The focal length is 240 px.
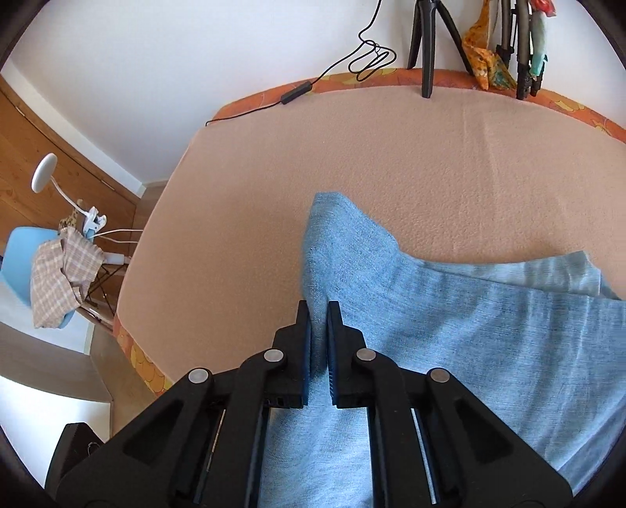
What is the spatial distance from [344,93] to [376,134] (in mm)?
135

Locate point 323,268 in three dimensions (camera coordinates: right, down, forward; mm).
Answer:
(5, 11, 122)

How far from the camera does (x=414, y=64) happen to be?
0.31 metres

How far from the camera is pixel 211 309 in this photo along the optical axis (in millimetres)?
239

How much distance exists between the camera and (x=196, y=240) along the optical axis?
0.30 metres

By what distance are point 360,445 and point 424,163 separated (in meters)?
0.25

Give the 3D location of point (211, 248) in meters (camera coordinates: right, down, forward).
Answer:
(-0.128, 0.003, 0.284)

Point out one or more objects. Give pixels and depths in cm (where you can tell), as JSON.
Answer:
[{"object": "orange patterned mattress", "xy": [567, 105]}, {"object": "black cable", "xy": [297, 92]}, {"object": "pants", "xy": [449, 332], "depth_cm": 14.0}]

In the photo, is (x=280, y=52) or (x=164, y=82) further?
(x=164, y=82)

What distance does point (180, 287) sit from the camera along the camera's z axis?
0.28m

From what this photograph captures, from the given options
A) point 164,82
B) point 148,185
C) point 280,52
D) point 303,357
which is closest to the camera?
point 303,357

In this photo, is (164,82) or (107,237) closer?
(164,82)

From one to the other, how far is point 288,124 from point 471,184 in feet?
0.90

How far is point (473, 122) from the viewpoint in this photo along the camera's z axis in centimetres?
21.9

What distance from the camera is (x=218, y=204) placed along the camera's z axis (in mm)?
319

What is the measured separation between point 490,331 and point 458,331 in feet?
0.08

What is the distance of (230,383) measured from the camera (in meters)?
0.07

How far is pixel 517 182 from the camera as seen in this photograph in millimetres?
170
